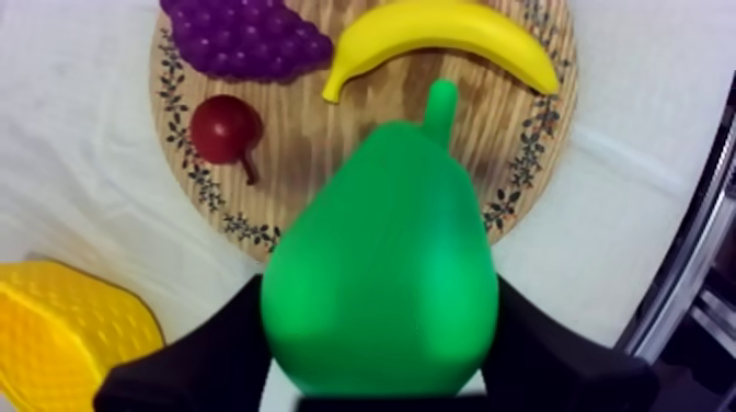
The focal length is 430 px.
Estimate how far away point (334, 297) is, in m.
0.10
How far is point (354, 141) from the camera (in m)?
0.32
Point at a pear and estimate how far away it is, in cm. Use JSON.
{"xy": [378, 263], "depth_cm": 9.8}
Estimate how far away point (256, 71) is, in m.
0.28
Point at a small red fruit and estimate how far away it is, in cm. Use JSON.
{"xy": [225, 126], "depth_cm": 28.7}
